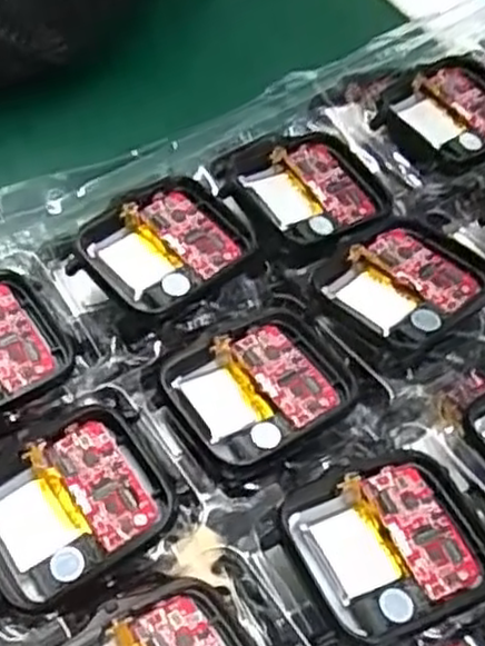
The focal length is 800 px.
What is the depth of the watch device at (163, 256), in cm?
22.0
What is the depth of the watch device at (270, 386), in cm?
20.3
